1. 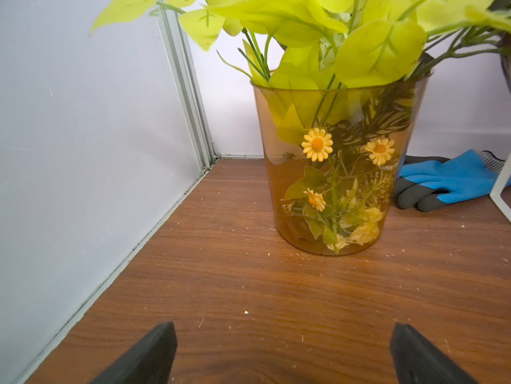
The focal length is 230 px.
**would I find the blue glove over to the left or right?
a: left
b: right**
b

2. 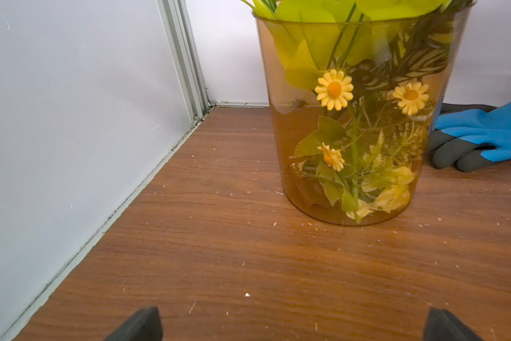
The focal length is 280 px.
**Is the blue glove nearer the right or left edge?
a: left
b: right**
b

